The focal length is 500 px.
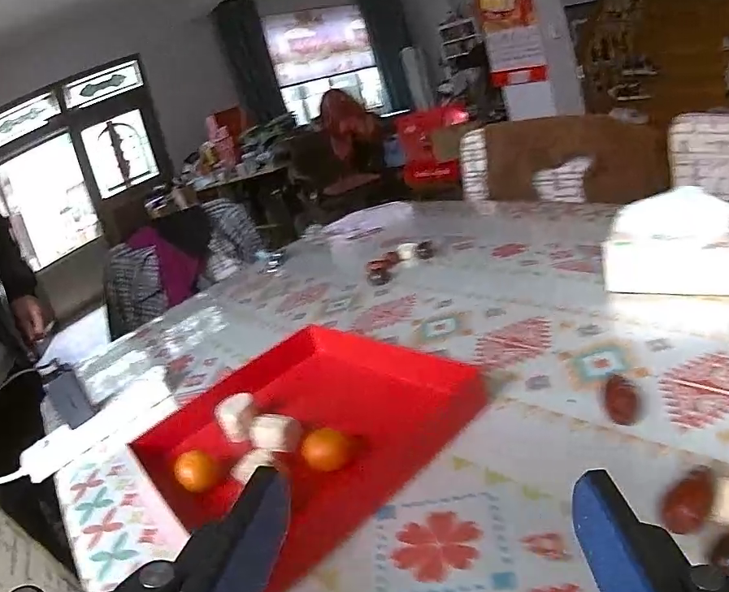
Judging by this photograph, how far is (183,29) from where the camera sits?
4.92 meters

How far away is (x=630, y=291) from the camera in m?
0.45

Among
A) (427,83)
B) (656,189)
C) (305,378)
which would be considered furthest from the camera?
(427,83)

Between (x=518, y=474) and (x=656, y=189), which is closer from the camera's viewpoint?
(x=518, y=474)

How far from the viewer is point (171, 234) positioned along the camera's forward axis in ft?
4.14

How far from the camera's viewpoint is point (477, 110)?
2880mm

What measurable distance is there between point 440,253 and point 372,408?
1.205 feet

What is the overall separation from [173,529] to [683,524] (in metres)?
0.35

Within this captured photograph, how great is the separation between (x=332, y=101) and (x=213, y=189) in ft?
4.99

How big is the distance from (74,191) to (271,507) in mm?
5419

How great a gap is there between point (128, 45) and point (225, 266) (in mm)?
4823

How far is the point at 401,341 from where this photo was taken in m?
0.51

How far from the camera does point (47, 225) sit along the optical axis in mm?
4334

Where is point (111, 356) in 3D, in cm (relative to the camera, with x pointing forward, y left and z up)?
(77.5, 43.7, -9.4)

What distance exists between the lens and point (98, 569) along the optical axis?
312mm

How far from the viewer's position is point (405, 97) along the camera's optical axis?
6.84 meters

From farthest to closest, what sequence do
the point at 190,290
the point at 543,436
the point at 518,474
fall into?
the point at 190,290, the point at 543,436, the point at 518,474

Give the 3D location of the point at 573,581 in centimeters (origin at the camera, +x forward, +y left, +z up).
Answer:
(20.7, -10.3, -14.5)

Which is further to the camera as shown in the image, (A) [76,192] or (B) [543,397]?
(A) [76,192]

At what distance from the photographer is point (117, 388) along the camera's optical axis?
639mm

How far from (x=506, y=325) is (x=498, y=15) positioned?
2585 millimetres

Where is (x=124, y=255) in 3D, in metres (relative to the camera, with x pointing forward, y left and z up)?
(1.209, 0.635, 0.117)

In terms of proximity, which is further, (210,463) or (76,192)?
(76,192)
